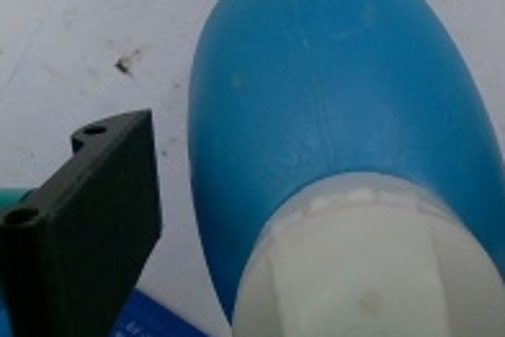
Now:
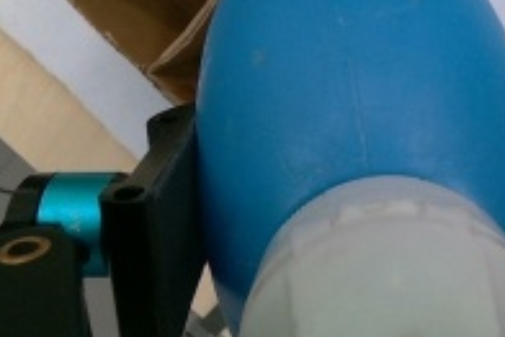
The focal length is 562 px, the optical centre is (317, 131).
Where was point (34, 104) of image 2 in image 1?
out of view
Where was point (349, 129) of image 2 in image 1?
moved
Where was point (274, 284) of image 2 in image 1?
on the gripper
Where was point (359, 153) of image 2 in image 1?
moved
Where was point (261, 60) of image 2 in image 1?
moved
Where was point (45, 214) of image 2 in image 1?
on the gripper
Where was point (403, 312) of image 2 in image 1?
moved
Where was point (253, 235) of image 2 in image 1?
on the gripper
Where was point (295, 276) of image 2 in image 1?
on the gripper
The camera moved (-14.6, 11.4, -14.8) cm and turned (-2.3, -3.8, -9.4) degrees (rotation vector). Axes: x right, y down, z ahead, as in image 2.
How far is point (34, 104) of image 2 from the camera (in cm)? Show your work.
In image 1: out of view, so can't triangulate
Depth by eye ≈ 49.3 cm
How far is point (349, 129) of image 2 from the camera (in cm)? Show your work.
In image 1: it moved, so can't triangulate
Depth by eye ≈ 8.3 cm
